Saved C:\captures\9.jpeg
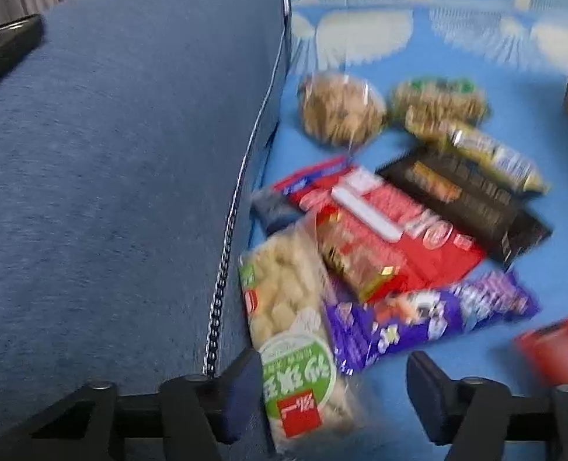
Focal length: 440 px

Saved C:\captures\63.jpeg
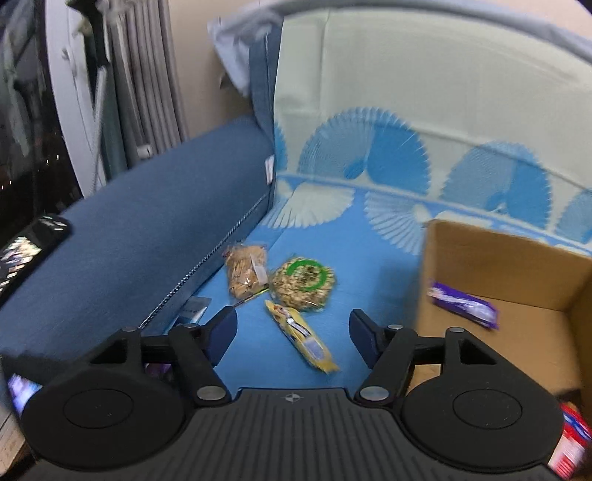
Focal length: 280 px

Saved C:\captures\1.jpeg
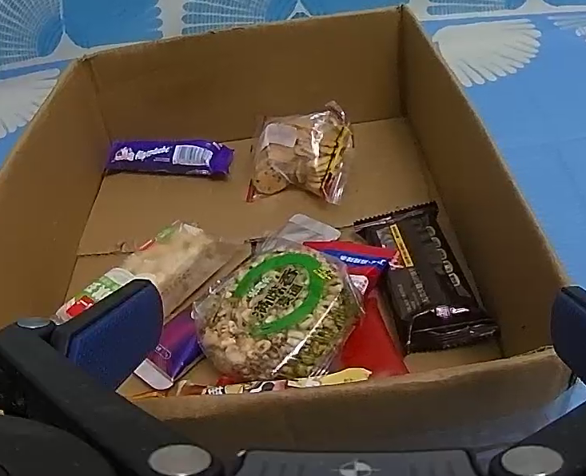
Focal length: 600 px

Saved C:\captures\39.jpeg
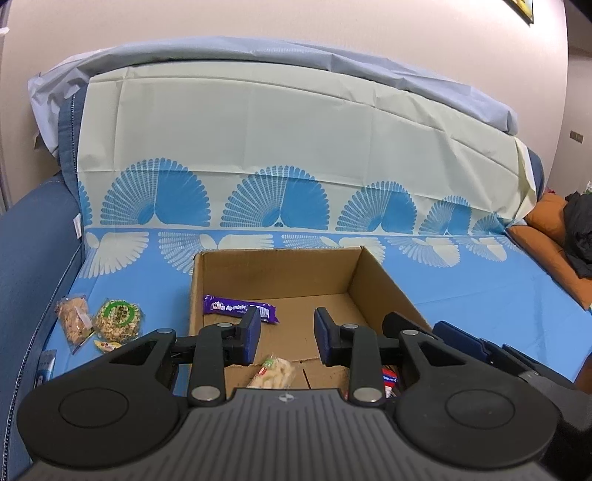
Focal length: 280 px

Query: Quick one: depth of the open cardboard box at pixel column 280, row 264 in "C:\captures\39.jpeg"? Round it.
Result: Close to 17 inches.
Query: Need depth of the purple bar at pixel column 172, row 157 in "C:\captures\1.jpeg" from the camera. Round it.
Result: Looks like 19 inches.
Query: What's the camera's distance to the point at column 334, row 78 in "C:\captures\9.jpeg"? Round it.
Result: Around 14 inches.
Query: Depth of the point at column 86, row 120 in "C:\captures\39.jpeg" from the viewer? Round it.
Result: The camera is 18 inches from the point at column 86, row 120 in "C:\captures\39.jpeg".
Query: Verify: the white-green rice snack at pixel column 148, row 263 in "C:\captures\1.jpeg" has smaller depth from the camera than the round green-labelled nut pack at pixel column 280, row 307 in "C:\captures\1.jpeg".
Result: No
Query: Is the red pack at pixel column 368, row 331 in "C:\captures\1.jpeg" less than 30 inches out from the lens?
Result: Yes
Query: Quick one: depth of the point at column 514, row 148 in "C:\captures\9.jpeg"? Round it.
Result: Around 13 inches.
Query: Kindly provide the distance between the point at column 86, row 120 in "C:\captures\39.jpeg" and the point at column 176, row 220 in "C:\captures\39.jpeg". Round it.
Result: That's roughly 14 inches.
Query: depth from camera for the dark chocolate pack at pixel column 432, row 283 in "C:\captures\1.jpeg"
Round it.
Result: It's roughly 13 inches from the lens.
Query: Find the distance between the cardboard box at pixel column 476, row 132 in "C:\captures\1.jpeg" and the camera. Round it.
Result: Maybe 12 inches.
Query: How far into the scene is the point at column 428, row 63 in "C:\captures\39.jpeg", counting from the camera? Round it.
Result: Depth: 28 inches.
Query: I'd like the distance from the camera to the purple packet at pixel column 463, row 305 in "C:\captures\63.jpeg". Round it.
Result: Maybe 11 inches.
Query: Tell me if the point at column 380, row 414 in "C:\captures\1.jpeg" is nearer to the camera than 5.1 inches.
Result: No
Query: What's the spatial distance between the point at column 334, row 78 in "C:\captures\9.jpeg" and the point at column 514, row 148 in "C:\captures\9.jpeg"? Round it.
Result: 6 inches
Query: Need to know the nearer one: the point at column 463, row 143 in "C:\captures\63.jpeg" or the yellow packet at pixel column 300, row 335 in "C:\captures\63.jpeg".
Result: The nearer one is the yellow packet at pixel column 300, row 335 in "C:\captures\63.jpeg".
